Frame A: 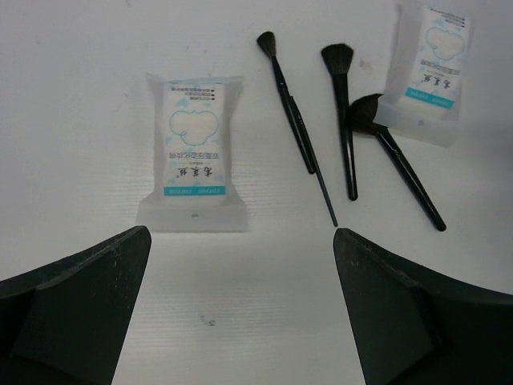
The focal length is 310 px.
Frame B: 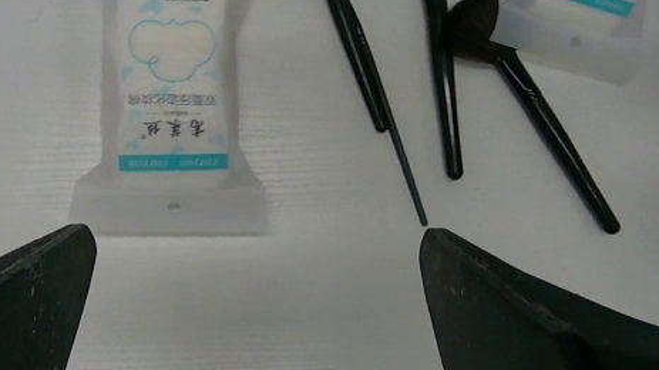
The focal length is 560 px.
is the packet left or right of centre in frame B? right
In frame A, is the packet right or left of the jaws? right
